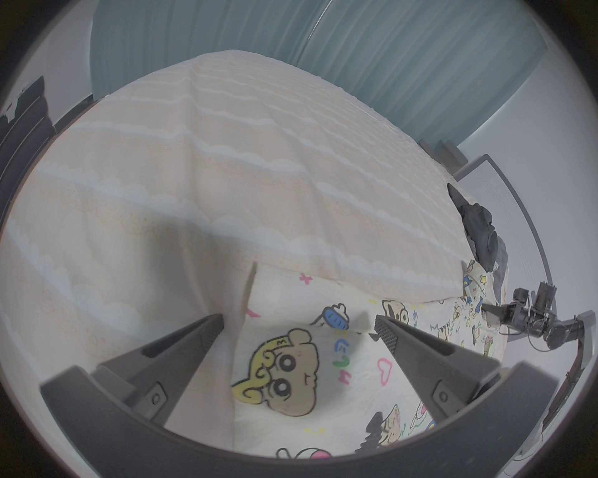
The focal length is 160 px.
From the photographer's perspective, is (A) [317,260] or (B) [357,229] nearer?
(A) [317,260]

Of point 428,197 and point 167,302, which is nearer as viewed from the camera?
point 167,302

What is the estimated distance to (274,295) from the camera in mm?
95

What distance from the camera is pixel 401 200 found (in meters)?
0.24

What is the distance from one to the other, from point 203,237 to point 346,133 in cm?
32.2

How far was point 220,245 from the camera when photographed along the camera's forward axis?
9.5 cm

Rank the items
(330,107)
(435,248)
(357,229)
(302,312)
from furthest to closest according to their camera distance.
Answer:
(330,107), (435,248), (357,229), (302,312)

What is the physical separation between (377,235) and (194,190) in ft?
0.58

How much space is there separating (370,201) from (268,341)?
0.616 ft

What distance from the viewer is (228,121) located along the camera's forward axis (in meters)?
0.15

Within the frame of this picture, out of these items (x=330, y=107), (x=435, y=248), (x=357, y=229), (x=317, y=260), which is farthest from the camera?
(x=330, y=107)

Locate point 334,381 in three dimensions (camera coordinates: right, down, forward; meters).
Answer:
(0.022, 0.087, 0.077)

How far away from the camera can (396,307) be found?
121 mm

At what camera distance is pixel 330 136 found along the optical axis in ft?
0.78

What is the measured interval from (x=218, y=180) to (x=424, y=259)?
269mm

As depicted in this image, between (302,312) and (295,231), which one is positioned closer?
(302,312)

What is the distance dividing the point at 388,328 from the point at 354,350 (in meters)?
0.03

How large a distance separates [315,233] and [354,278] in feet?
0.16

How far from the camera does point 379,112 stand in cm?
95.0

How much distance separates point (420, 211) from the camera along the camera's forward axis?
27.1cm

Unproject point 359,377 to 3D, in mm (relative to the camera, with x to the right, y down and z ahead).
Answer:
(41, 92, 83)

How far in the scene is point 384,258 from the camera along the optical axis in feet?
0.51

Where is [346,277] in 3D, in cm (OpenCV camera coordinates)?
(3.8, 3.1, 12.4)
